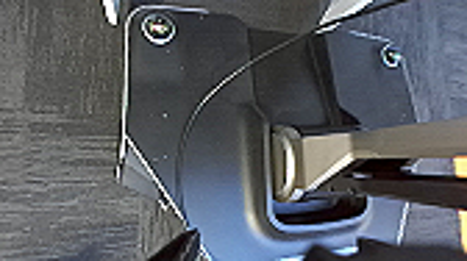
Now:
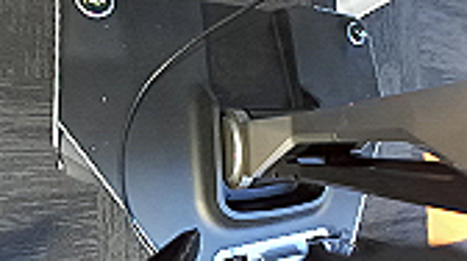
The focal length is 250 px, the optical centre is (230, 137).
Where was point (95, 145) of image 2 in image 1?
[157, 157]
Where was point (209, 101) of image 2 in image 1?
[258, 118]
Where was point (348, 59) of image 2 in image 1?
[384, 81]
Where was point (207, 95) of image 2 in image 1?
[255, 113]
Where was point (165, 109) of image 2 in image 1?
[217, 126]
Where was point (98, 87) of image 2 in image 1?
[160, 105]
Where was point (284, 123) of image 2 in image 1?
[343, 140]
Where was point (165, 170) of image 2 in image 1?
[217, 183]
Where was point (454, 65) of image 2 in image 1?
out of view
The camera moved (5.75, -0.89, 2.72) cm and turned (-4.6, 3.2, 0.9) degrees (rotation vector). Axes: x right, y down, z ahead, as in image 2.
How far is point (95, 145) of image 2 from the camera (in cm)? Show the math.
Same point in image 1: (157, 157)
Lens distortion: small
With the camera's turn undone = (157, 157) rotated by (4.6, -3.2, -0.9) degrees = (142, 138)
Shift in x = 142 - 95 = 47 px
Pixels from centre = 142 - 230 = -88 px
Depth = (focal length * move right - pixels from centre * move ahead) / shift = (250 * 5.75 - (-88) * 2.72) / 47 = (1437.5 - (-239.36)) / 47 = 1676.86 / 47 = 35.7 cm
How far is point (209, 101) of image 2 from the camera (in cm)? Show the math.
Same point in image 1: (258, 118)
Lens distortion: small
With the camera's turn undone = (258, 118) rotated by (4.6, -3.2, -0.9) degrees = (244, 97)
Shift in x = 244 - 209 = 35 px
Pixels from centre = 244 - 230 = 14 px
Depth = (focal length * move right - pixels from centre * move ahead) / shift = (250 * 5.75 - 14 * 2.72) / 35 = (1437.5 - 38.08) / 35 = 1399.42 / 35 = 40.0 cm
